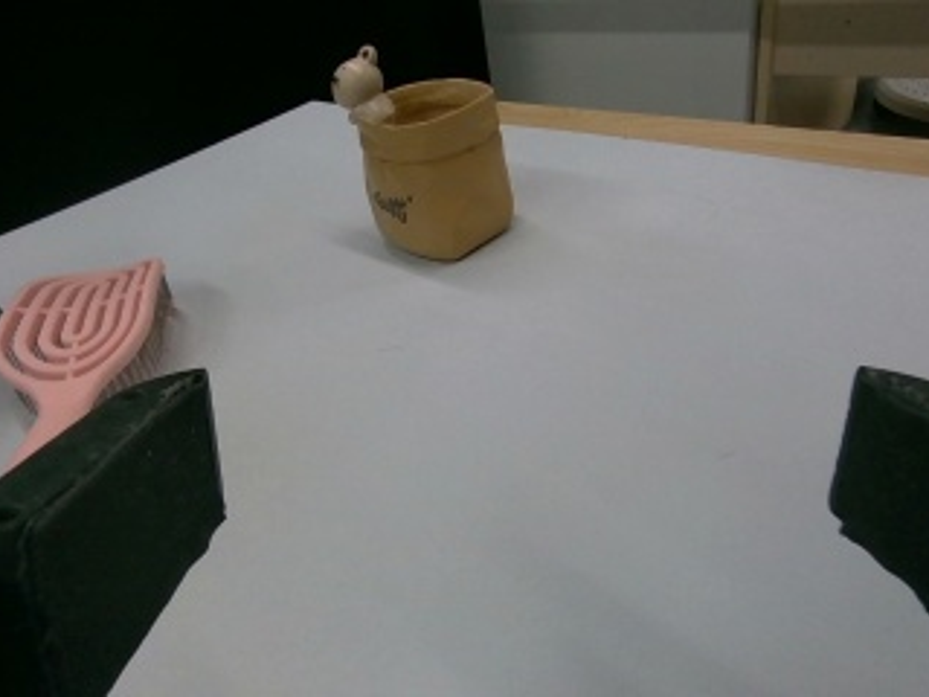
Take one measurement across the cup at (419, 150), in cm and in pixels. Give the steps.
True size: about 7.4 cm
Endpoints: (363, 169), (499, 125)
Apparent size = sqrt((499 - 363)^2 + (169 - 125)^2) = 143 px
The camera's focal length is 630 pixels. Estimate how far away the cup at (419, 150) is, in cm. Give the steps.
Distance from the camera = focal length * true size / apparent size = 630 * 7.4 / 143 = 32.6 cm
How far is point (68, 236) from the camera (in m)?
0.501
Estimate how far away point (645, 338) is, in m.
0.261
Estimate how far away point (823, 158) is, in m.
0.400
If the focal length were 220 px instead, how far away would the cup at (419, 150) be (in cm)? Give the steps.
Distance from the camera = focal length * true size / apparent size = 220 * 7.4 / 143 = 11.4 cm
